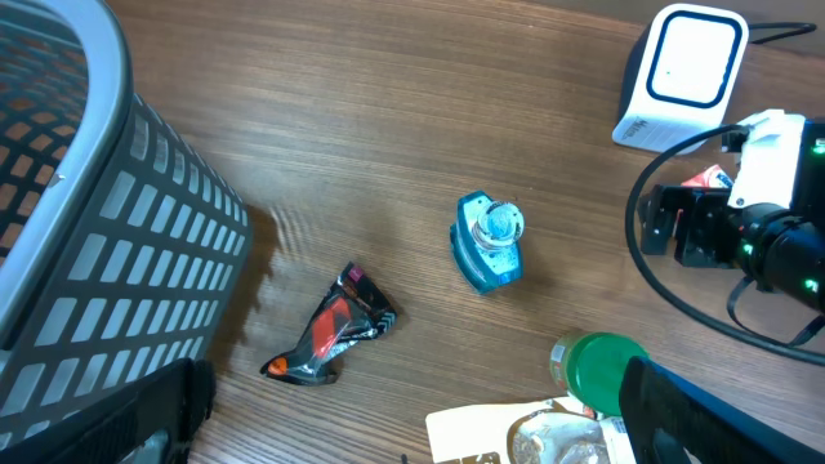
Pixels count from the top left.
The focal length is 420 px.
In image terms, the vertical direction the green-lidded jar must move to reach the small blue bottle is up.
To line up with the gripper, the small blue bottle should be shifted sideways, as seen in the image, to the left.
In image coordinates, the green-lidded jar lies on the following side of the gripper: right.
